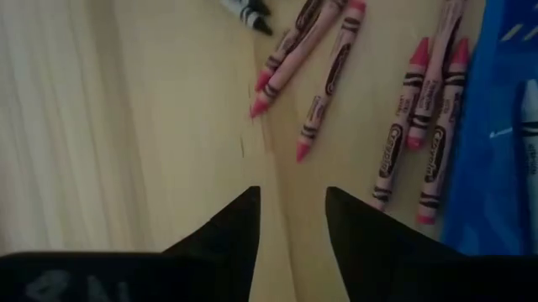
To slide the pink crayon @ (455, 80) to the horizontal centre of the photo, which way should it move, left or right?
left

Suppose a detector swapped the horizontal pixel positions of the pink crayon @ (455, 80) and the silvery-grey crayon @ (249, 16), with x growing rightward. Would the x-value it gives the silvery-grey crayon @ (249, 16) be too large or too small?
too large

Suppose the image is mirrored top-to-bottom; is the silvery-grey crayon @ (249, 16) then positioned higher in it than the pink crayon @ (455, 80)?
no

